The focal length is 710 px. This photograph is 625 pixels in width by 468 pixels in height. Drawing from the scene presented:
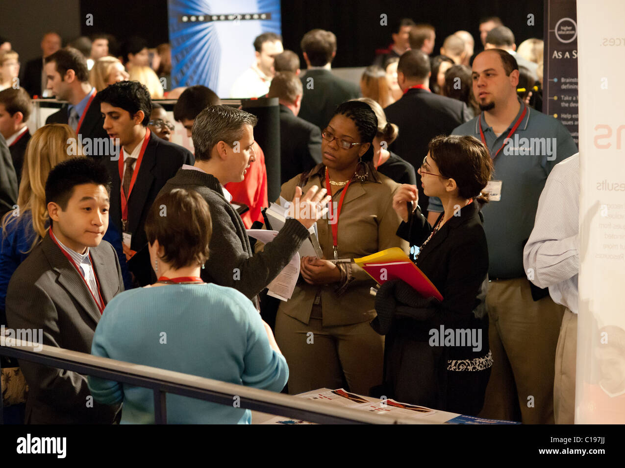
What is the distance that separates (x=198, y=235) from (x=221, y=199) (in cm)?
47

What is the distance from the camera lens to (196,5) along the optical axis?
6.45m

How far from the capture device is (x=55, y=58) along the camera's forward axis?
4.81 metres

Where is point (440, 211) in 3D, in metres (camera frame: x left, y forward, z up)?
(-0.61, 3.38, 0.11)

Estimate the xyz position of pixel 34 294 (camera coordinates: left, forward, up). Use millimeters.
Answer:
(817, 2080, -178)

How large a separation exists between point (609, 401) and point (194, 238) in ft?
4.11

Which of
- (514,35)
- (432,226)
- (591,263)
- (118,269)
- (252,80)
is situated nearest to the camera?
(591,263)

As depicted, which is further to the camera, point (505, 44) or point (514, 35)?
point (514, 35)

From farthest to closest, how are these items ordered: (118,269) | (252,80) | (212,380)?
1. (252,80)
2. (118,269)
3. (212,380)

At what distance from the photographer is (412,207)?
2862 millimetres

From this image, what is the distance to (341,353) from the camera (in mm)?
2879

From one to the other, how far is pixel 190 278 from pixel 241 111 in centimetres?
88

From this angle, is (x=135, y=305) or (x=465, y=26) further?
(x=465, y=26)

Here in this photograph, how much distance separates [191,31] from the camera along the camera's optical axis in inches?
253

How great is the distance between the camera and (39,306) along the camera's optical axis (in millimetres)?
2078

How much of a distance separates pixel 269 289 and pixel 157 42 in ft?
30.3

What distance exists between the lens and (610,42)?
1917mm

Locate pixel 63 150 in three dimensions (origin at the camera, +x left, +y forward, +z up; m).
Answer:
(1.04, 2.95, 0.35)

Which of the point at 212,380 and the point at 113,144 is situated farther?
the point at 113,144

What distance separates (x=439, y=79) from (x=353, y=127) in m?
3.67

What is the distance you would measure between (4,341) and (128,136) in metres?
1.84

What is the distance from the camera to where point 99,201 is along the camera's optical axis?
2.38 m

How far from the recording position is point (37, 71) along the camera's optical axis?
8890 mm
